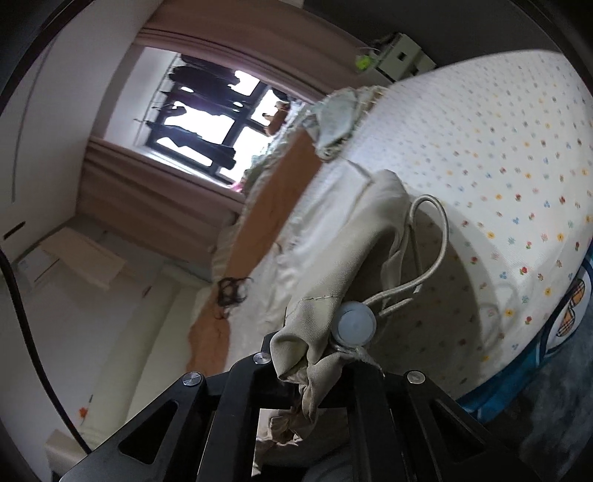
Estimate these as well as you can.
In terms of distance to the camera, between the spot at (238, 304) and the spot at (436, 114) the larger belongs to the spot at (238, 304).
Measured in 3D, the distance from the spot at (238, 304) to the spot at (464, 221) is 42.1in.
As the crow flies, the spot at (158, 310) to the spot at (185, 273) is 19.7in.
